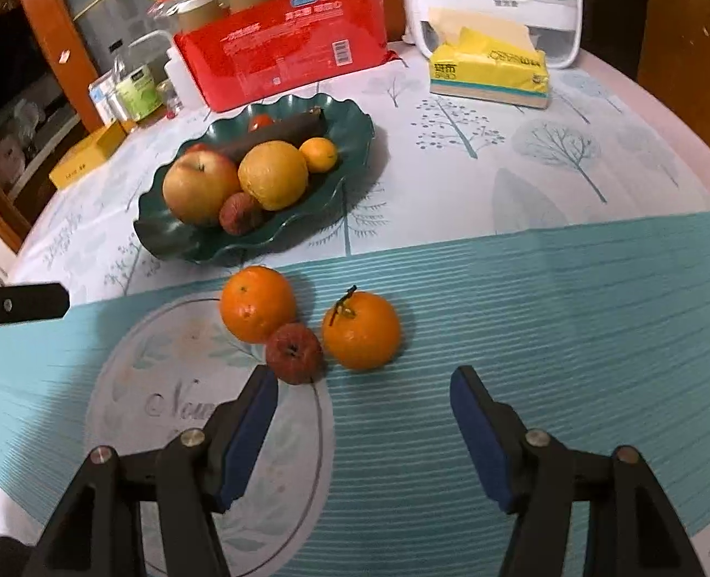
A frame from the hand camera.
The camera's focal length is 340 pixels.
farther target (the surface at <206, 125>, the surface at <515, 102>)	The surface at <206, 125>
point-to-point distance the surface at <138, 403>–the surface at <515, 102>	45 cm
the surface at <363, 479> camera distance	14 cm
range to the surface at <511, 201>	22 cm
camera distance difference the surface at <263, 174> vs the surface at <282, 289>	4 cm
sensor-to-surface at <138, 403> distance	19 cm
